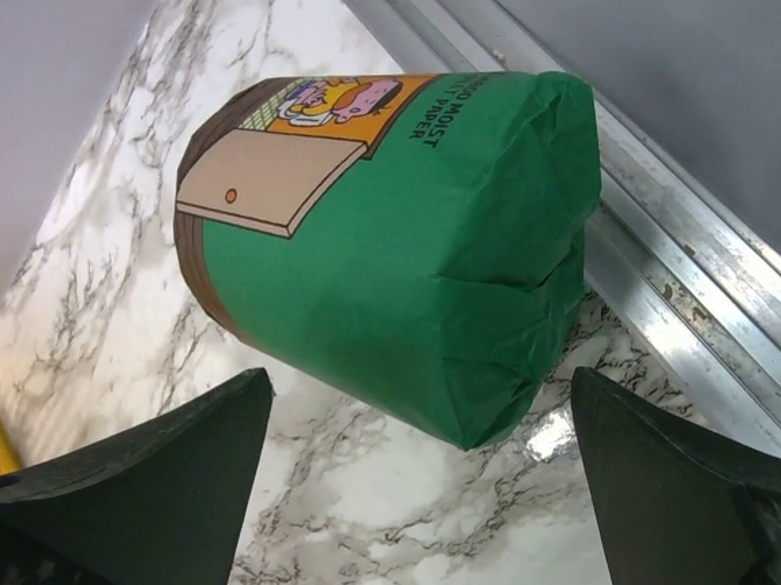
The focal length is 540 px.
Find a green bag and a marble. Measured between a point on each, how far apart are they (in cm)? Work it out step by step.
Green bag: pixel (379, 231), depth: about 13.6 cm
Marble: pixel (383, 531), depth: about 27.2 cm
Offset in the image plane: about 13.3 cm
Depth offset = 27.2 - 13.6 = 13.6 cm
Straight-line distance = sqrt(offset in the image plane^2 + depth offset^2) = sqrt(13.3^2 + 13.6^2) = 19.0 cm
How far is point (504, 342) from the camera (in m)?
0.143
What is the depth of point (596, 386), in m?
0.127
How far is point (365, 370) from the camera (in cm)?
15.3
